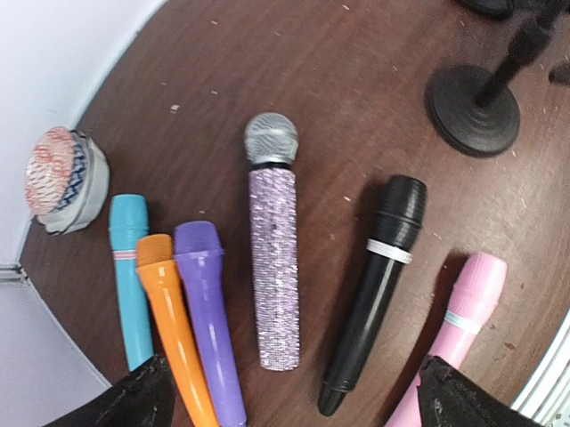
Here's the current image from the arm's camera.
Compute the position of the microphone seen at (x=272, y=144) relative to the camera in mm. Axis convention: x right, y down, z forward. [-19, -69, 258]
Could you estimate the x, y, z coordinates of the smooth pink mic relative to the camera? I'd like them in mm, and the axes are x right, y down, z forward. [158, 56, 219]
